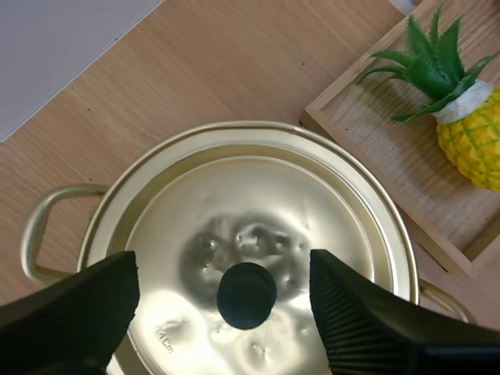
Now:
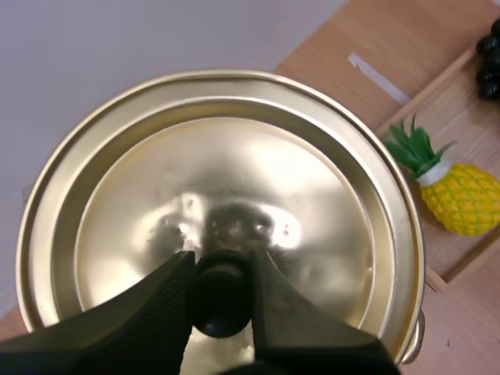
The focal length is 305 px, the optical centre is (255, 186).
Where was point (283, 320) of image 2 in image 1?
on the gripper
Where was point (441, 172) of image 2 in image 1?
[479, 97]
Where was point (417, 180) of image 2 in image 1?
[437, 114]
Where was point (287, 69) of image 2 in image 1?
out of view
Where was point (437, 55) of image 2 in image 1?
out of view
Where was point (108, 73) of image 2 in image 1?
out of view
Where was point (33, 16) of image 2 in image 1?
out of view
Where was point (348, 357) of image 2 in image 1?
on the gripper
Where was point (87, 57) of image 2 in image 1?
out of view
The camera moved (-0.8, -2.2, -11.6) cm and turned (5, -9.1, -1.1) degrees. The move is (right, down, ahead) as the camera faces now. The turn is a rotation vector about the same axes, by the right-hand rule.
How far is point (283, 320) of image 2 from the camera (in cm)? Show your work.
Same point in image 1: it moves with the camera, so can't triangulate
Depth ≈ 6.5 cm
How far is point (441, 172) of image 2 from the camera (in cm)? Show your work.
Same point in image 1: (479, 97)
Lens distortion: small
Without the rotation = (479, 97) rotated by (-5, 9.1, 1.1) degrees = (559, 120)
Shift in x = 559 - 441 = 118 px
Pixels from centre = 559 - 255 = 304 px
Depth = (focal length · move right - pixels from centre · move ahead) / shift = (305 · (-0.8) - 304 · (-11.6)) / 118 = (-244 - (-3526.4)) / 118 = 3282.4 / 118 = 27.8 cm
